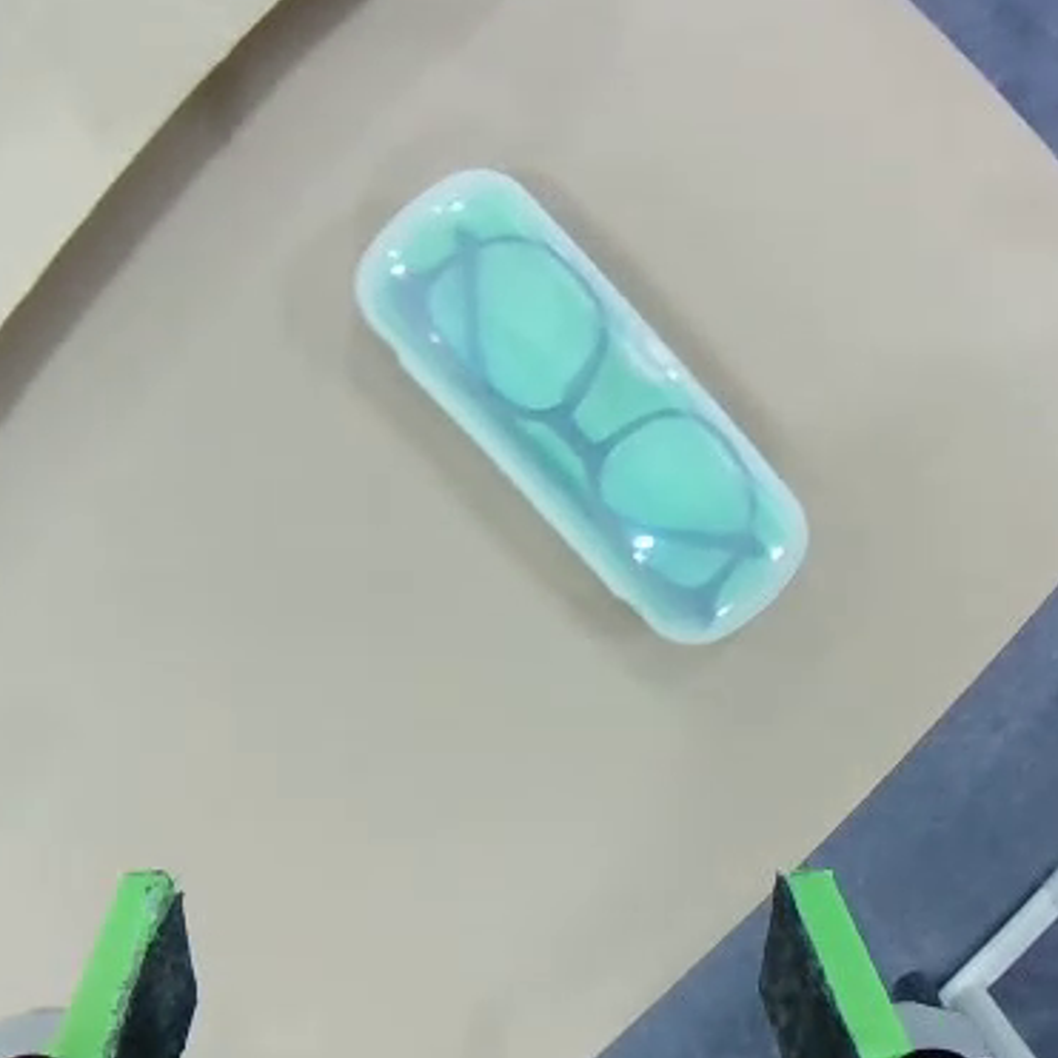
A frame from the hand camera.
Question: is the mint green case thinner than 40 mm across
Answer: no

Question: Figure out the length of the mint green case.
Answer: 161 mm

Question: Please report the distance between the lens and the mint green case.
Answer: 292 mm

